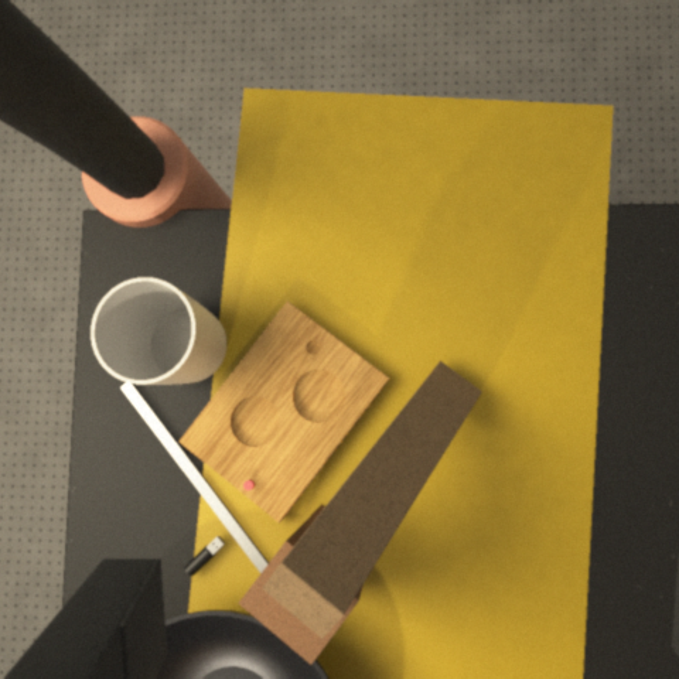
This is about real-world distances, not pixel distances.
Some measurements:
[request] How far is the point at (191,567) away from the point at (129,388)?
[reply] About 6.0 inches.
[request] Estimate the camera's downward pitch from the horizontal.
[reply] About 82 deg.
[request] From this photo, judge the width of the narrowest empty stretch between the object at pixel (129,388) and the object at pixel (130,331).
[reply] About 1.0 inches.
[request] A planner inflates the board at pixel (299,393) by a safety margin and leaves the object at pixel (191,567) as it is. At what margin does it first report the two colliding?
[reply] About 1.6 inches.
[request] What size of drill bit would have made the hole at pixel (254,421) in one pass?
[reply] About 1.6 inches.
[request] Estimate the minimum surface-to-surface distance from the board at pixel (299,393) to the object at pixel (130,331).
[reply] About 0.5 inches.
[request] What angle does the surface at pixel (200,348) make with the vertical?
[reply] About 2 deg.
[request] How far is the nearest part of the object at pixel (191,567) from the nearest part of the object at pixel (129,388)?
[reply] About 0.3 inches.
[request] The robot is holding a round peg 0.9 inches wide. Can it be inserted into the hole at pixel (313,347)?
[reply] No.
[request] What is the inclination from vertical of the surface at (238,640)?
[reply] About 57 deg.
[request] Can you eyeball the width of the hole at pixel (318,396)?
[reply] About 1.6 inches.
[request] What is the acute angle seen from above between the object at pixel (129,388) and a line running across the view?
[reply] About 51 deg.
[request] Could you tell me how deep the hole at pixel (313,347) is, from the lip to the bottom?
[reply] About 0.2 inches.
